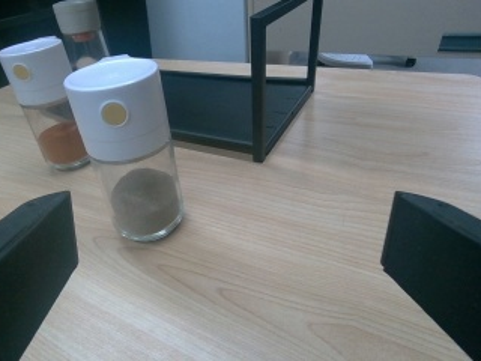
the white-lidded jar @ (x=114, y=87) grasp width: 0.064 m
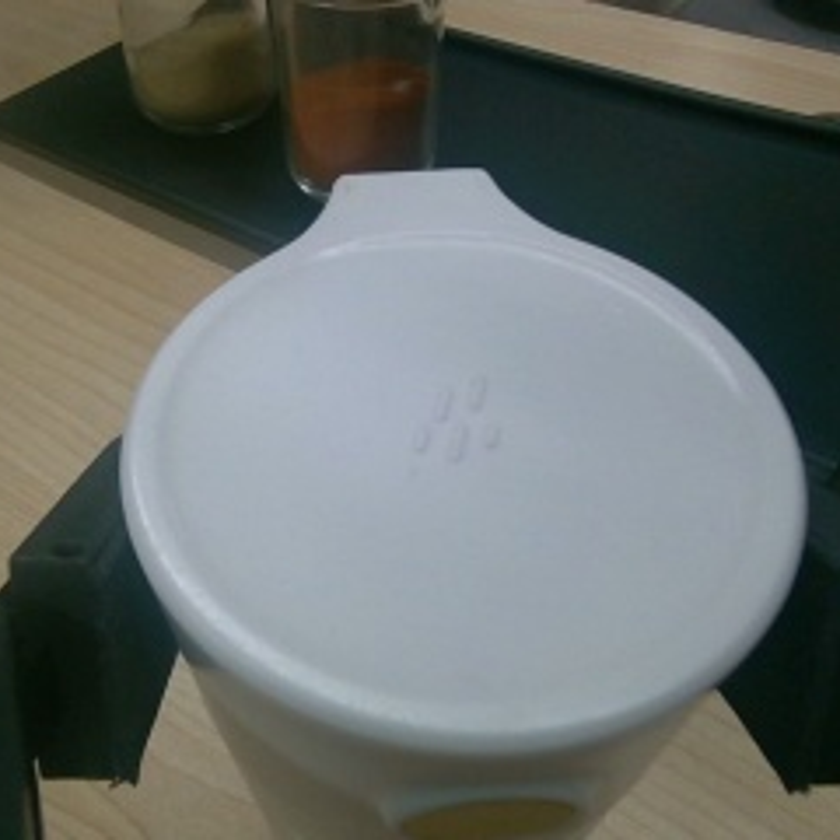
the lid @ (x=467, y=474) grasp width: 0.064 m
